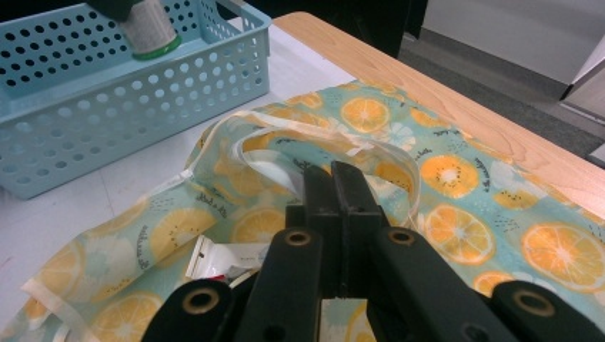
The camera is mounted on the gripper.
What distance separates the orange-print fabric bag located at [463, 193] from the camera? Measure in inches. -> 10.2 in
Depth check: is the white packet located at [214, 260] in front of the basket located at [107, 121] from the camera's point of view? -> yes
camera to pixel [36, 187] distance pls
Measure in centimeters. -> 27.6 cm
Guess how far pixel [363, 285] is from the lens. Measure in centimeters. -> 8.0 cm
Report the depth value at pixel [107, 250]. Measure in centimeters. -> 19.6 cm
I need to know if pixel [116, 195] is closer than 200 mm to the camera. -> no
